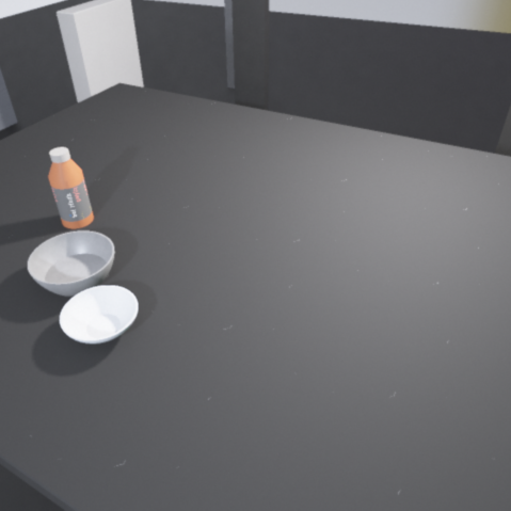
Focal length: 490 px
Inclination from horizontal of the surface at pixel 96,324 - 0°
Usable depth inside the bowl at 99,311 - 2.8 centimeters
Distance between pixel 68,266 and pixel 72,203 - 12.4 centimeters
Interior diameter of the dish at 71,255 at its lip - 12.3 centimeters
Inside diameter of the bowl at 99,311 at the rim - 9.8 centimeters
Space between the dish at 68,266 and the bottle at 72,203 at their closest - 7.1 centimeters
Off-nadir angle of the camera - 51°
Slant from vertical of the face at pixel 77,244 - 26°
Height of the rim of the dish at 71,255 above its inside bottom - 3.4 centimeters
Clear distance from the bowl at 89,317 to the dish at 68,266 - 1.3 centimeters
